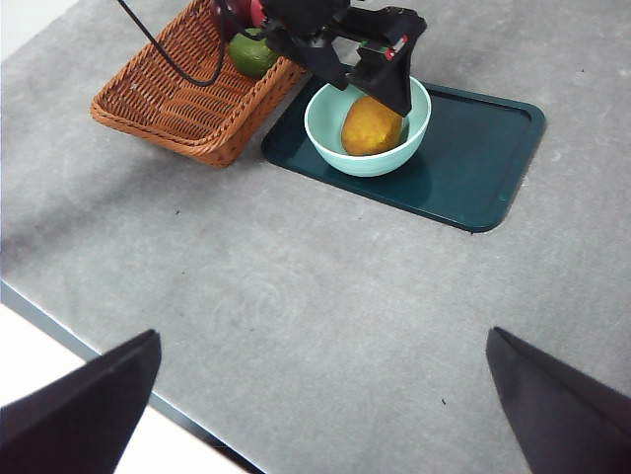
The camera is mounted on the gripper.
What distance separates the point at <247, 109> from the camera?
A) 238 mm
B) 453 mm
B)
Taking depth into account, what's the distance between the point at <159, 90> and the point at <551, 376>?
A) 564 mm
B) 1120 mm
C) 2225 mm
D) 4421 mm
A)
What's the straight distance from the point at <391, 130> over to the point at <36, 421>?
A) 388 mm
B) 240 mm
A)
the point at <36, 421> or the point at <186, 304> nearer to camera
A) the point at <186, 304>
B) the point at <36, 421>
B)
